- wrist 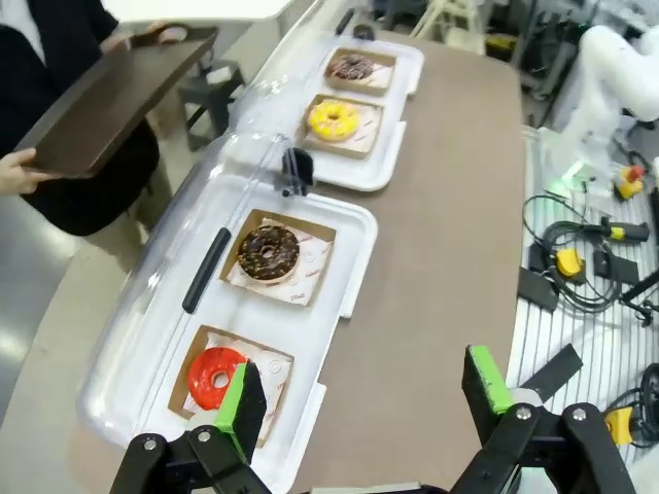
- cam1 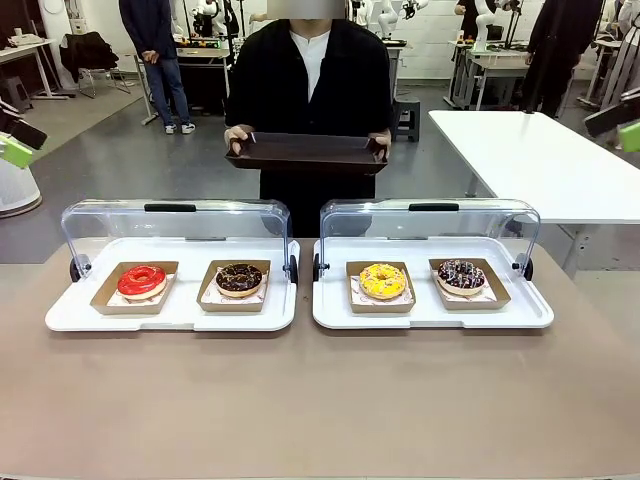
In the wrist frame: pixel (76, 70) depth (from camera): 21.1in
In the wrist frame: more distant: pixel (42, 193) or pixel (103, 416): pixel (42, 193)
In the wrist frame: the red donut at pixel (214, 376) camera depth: 18.3in
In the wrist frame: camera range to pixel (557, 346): 24.9in
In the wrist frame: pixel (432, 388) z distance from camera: 20.2in
